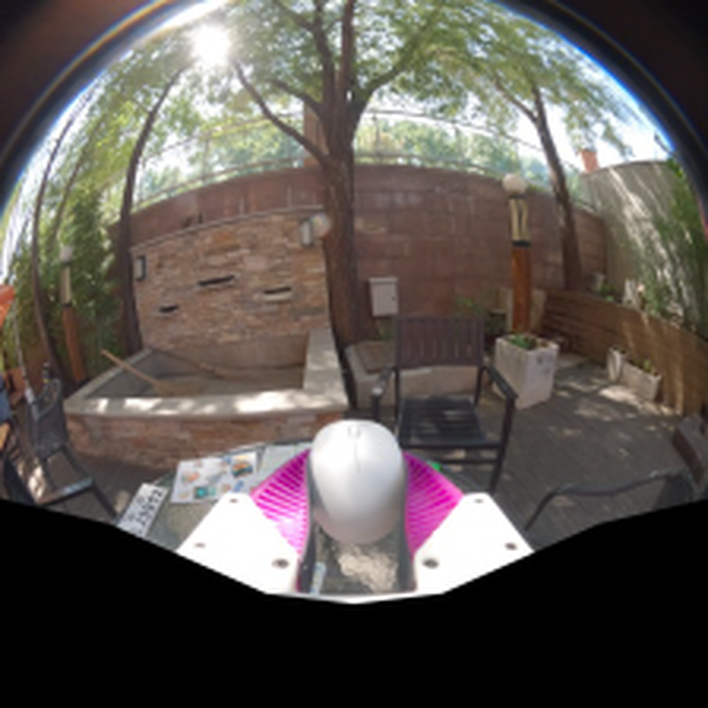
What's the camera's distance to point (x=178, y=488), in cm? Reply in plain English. In this image, the depth of point (x=178, y=488) is roughly 46.7 centimetres.
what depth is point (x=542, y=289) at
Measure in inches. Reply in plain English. Point (x=542, y=289) sits 139.5 inches from the camera.
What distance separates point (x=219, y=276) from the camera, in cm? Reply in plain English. Measured from the camera, point (x=219, y=276) is 284.6 centimetres away.
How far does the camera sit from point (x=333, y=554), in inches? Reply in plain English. The camera is separated from point (x=333, y=554) by 13.8 inches.
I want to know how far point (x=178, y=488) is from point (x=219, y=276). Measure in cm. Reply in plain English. From point (x=178, y=488) to point (x=219, y=276) it is 290.2 centimetres.
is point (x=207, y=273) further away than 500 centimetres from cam nope
